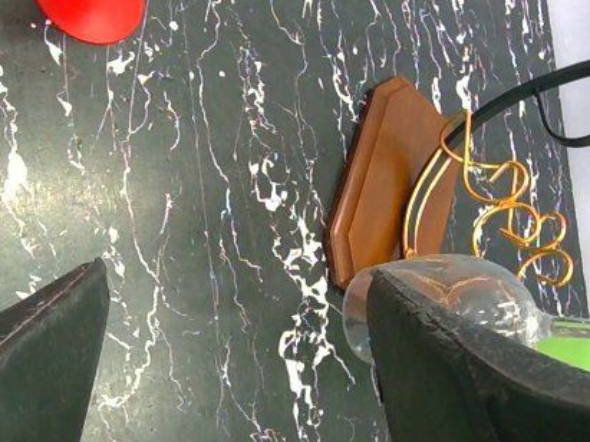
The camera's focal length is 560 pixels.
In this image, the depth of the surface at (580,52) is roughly 31.3 in.
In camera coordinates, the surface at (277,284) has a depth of 16.9 in.
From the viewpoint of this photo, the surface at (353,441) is 18.6 in away.
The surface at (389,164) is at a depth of 19.9 in.
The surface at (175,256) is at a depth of 14.7 in.
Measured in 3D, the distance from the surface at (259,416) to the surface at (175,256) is 5.3 in.
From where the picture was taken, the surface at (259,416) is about 16.1 in away.
